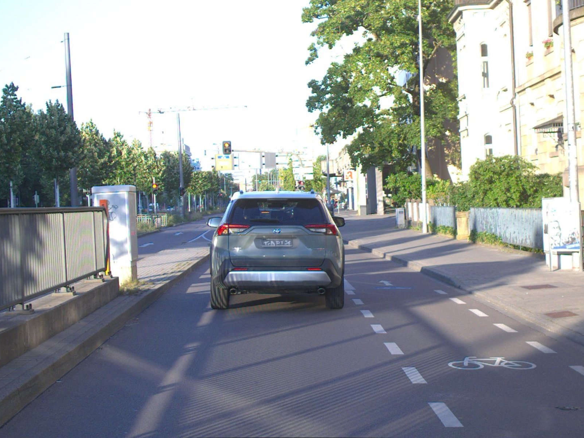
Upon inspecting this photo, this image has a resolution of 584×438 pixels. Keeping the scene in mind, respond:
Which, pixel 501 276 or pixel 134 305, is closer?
pixel 134 305

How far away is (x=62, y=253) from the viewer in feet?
45.2

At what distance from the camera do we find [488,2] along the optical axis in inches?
2120

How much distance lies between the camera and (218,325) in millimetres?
15974

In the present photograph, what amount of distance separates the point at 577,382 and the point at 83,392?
13.8 feet

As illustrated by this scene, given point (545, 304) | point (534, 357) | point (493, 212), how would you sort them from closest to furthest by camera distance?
1. point (534, 357)
2. point (545, 304)
3. point (493, 212)

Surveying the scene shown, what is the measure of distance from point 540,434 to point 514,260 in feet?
69.0

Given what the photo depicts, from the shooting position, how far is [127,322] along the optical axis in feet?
48.8

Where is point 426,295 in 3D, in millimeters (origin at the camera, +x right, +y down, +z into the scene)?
(2253, 1282, 21041)

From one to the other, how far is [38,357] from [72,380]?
0.68 m

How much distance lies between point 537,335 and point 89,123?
4378 cm

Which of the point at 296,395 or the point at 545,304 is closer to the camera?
the point at 296,395

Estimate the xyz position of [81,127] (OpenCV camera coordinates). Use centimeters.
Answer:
(-935, -402, 5541)

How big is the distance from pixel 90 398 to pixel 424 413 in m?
2.71

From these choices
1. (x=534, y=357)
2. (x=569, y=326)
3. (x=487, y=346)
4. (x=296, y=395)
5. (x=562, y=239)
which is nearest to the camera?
(x=296, y=395)

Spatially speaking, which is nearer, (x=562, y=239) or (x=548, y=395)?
(x=548, y=395)

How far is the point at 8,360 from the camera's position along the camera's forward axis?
1013cm

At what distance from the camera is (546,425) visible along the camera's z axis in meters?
8.71

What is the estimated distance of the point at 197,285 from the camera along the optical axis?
23.9 meters

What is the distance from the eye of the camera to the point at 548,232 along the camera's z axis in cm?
2812

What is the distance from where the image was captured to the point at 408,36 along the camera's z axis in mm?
62658

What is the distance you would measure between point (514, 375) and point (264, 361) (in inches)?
102

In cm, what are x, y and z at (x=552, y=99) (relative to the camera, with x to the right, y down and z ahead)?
(936, -425, 4505)
